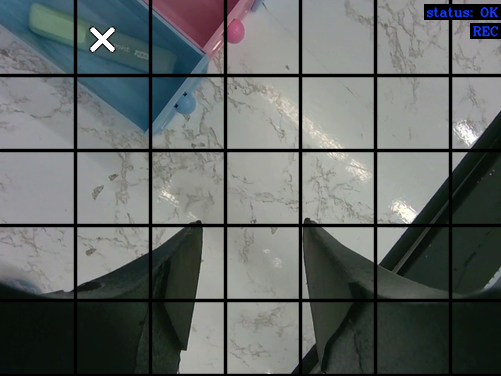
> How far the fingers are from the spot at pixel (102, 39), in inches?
~8.7 inches
